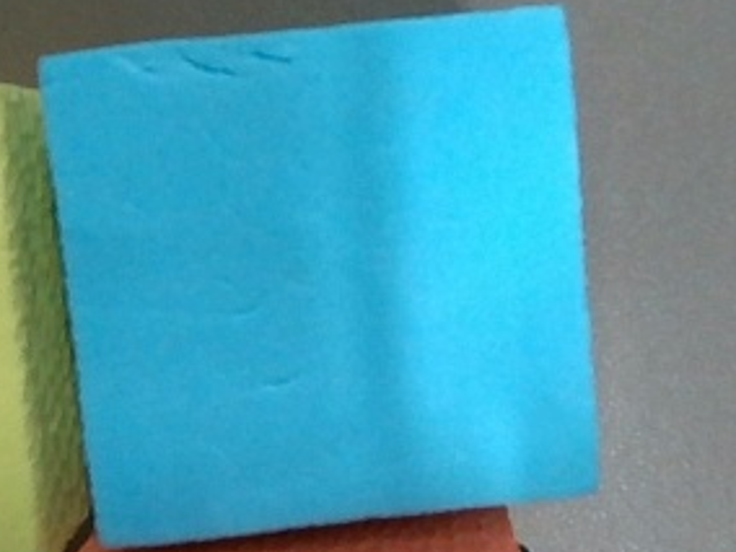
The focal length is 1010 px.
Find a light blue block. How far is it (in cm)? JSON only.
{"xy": [322, 224], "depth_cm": 11.7}
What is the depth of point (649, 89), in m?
0.176
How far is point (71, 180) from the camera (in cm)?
11.6
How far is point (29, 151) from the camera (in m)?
0.122
